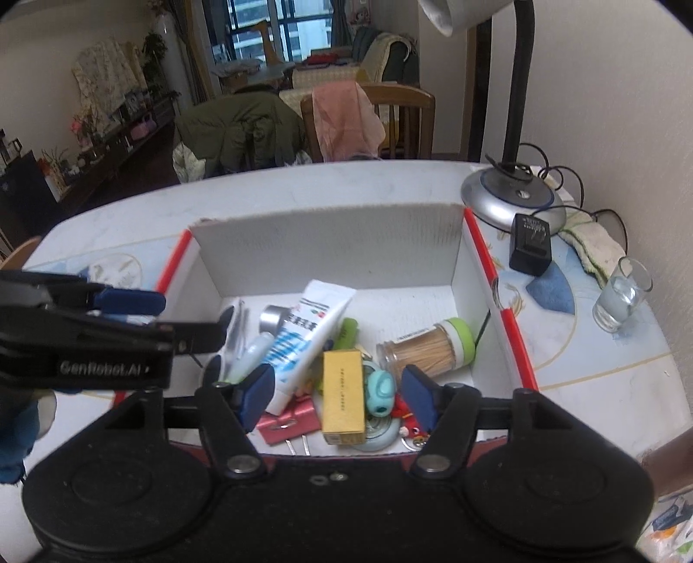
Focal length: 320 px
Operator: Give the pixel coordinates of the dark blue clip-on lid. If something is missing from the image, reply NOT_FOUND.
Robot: NOT_FOUND
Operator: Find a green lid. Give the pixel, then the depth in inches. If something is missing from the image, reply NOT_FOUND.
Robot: (x=465, y=342), 10 in
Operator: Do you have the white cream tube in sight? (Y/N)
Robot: Y
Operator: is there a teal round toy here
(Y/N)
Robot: Y
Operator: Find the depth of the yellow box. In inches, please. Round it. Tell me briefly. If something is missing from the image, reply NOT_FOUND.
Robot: Somewhere near 9 in.
